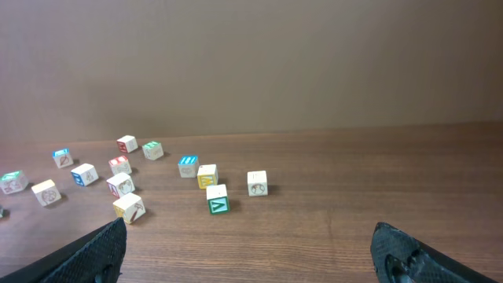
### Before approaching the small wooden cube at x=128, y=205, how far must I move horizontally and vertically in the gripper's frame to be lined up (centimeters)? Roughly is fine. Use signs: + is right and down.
-18, 17

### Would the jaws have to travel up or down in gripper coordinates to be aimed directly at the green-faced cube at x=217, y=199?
down

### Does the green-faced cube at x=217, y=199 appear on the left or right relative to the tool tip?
left

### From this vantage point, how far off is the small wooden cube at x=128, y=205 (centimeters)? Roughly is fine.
37

